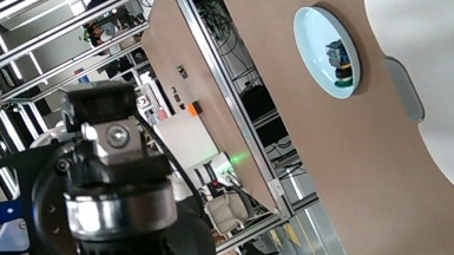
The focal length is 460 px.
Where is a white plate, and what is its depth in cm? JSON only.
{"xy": [317, 26], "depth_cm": 80.3}
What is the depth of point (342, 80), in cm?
80.3
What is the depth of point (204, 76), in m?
2.109
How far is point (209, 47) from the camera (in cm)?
190.5
